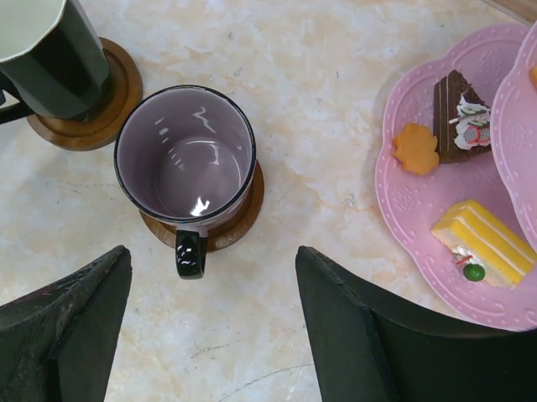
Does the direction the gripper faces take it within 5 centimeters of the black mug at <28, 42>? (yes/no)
No
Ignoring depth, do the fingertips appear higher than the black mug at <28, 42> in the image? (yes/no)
No
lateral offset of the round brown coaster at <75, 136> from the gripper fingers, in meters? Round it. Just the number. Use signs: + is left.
0.13
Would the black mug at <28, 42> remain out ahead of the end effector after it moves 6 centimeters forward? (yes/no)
Yes
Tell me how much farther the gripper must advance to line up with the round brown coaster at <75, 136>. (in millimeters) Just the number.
173
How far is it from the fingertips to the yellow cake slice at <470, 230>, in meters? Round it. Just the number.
0.23
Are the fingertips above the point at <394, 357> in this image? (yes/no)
Yes
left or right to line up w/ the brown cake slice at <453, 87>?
right
